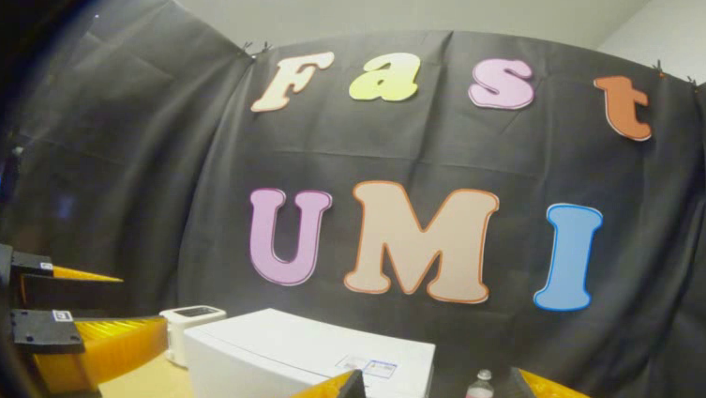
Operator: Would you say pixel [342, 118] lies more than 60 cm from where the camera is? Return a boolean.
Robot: true
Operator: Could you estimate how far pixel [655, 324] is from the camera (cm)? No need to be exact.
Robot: 43 cm
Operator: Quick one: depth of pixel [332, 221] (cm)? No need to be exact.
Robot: 83 cm
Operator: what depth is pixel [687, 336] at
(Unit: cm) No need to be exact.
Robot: 33 cm
